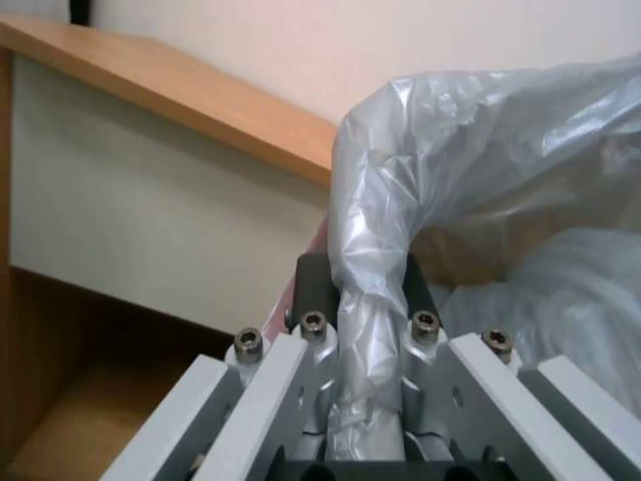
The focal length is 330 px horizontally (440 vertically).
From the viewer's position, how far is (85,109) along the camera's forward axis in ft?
0.852

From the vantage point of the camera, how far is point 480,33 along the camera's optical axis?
1.891 feet

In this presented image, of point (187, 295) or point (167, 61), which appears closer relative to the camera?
point (187, 295)

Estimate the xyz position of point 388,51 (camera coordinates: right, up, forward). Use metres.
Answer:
(0.120, 0.248, 0.576)

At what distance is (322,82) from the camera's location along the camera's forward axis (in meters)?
0.583

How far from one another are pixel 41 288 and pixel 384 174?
1.402 ft

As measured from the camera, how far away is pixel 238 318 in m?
0.323

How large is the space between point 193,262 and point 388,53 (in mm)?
446

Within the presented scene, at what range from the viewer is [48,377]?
1.395 ft

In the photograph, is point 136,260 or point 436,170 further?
point 136,260

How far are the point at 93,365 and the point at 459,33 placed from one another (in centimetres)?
73.6

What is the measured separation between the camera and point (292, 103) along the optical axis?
1.930 ft

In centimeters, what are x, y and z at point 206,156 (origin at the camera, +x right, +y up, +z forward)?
(-9.6, 5.2, 27.5)

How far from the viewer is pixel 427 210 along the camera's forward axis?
5.25 inches

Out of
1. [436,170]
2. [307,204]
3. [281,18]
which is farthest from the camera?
[281,18]

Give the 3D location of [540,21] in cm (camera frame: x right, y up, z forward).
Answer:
(38.9, 29.0, 57.6)

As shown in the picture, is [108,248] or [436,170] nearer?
[436,170]

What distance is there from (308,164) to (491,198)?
157 millimetres

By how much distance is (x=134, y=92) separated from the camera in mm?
244

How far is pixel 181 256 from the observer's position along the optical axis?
30.0 centimetres

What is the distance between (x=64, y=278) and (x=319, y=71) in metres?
0.441

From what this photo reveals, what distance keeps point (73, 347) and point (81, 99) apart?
336 mm

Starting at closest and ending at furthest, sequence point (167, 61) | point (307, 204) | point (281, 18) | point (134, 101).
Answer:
point (134, 101)
point (307, 204)
point (167, 61)
point (281, 18)
